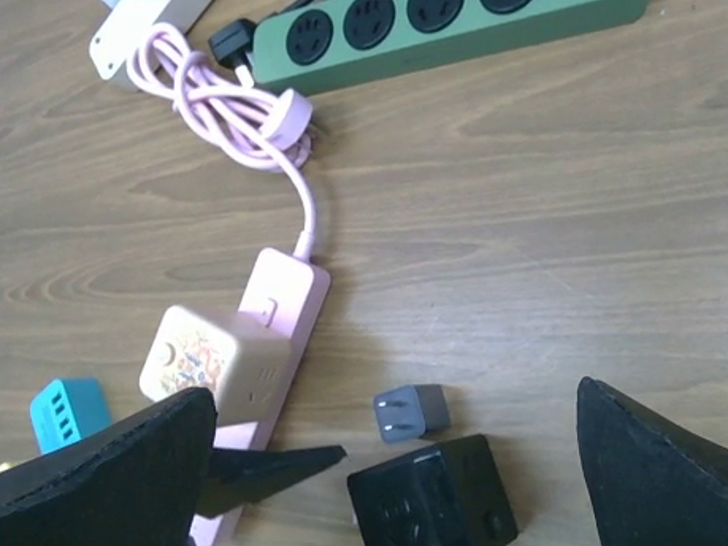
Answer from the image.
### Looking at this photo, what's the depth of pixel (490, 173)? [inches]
Depth: 14.3 in.

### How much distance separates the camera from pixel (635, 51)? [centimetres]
Estimated at 32.8 cm.

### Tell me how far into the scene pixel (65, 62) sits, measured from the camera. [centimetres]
61.1 cm or so.

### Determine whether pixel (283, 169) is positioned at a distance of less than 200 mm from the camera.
no

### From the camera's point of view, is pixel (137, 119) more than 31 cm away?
yes

